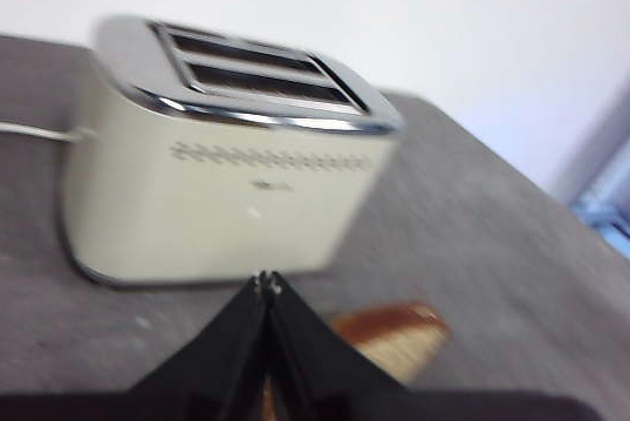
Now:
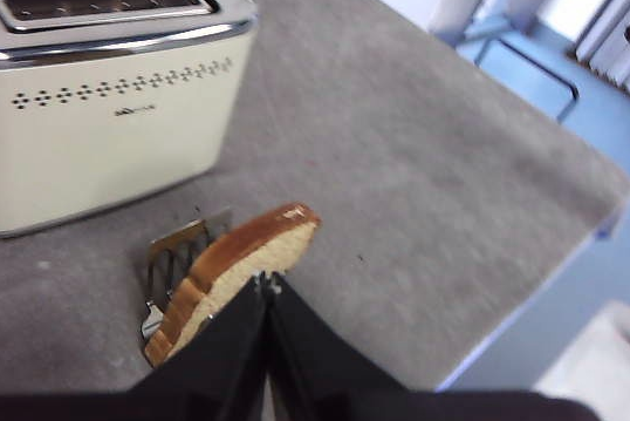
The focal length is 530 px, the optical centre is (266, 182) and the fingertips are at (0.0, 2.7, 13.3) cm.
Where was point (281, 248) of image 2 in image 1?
[404, 352]
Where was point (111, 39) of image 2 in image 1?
[270, 114]
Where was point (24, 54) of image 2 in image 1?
[194, 109]
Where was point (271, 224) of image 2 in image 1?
[399, 315]
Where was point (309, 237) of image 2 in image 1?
[434, 352]
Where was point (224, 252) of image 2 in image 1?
[347, 332]
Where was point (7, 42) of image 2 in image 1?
[183, 96]
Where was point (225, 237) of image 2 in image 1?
[348, 316]
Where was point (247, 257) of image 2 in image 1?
[370, 345]
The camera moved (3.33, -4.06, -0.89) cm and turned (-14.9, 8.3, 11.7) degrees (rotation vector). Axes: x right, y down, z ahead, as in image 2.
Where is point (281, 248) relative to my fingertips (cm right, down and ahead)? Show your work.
Same point in image 1: (404, 352)
Lens distortion: small
Without the rotation = (404, 352) rotated by (14.9, -8.3, -11.7) degrees = (336, 185)
Disparity in y = 185 - 248 = -63 px
Pixels from centre = 185 - 182 = 3 px
Depth = (focal length * move down - pixels from centre * move ahead) / disparity = (530 * (-4.06) - 3 * (-0.89)) / (-63) = (-2151.8 - (-2.67)) / (-63) = -2149.13 / (-63) = 34.1 cm
Right of the camera = (x - centre x) * depth / focal length = (281 - 266) * 34.1 / 530 = 1.0 cm
Down from the camera = (y - centre y) * depth / focal length = (248 - 182) * 34.1 / 530 = 4.2 cm
Offset = (right, down, depth) - fingertips = (1.0, 4.2, 34.1) - (0.0, 2.7, 13.3) = (1.0, 1.5, 20.8) cm
Would the fingertips close on that exact spot? no
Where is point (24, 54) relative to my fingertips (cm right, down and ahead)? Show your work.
Same point in image 1: (194, 109)
Lens distortion: small
Without the rotation = (194, 109) rotated by (14.9, -8.3, -11.7) degrees = (76, -18)
Disparity in y = -18 - 54 = -72 px
Pixels from centre = -18 - 182 = -200 px
Depth = (focal length * move down - pixels from centre * move ahead) / disparity = (530 * (-4.06) - (-200) * (-0.89)) / (-72) = (-2151.8 - 178) / (-72) = -2329.8 / (-72) = 32.4 cm
Right of the camera = (x - centre x) * depth / focal length = (24 - 266) * 32.4 / 530 = -14.8 cm
Down from the camera = (y - centre y) * depth / focal length = (54 - 182) * 32.4 / 530 = -7.8 cm
Offset = (right, down, depth) - fingertips = (-14.8, -7.8, 32.4) - (0.0, 2.7, 13.3) = (-14.8, -10.5, 19.1) cm
Would the fingertips close on that exact spot? no
